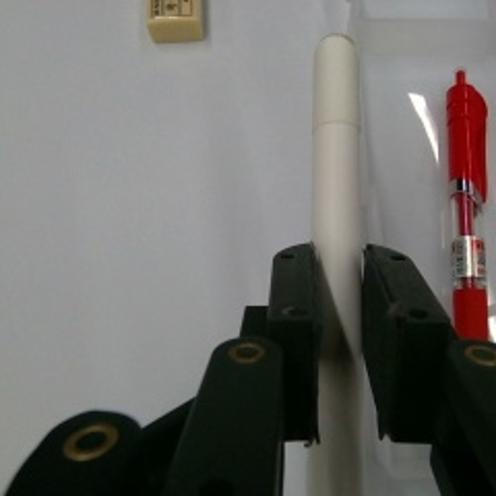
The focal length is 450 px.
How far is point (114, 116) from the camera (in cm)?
18.9
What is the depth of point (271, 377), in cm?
6.0
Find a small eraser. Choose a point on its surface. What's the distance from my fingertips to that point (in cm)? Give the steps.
Where the fingertips would meet: pixel (328, 274), depth: about 11.2 cm
Small eraser: pixel (176, 23), depth: about 19.1 cm
Ahead = object depth - fingertip depth = 19.1 - 11.2 = 7.9 cm
Right of the fingertips: about -5.8 cm
Down from the fingertips: about -10.2 cm
Total distance = sqrt(ahead^2 + right^2 + down^2) = sqrt(7.9^2 + (-5.8)^2 + (-10.2)^2) = 14.1 cm
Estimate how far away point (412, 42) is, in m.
0.203
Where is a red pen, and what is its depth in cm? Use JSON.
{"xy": [466, 102], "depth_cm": 18.1}
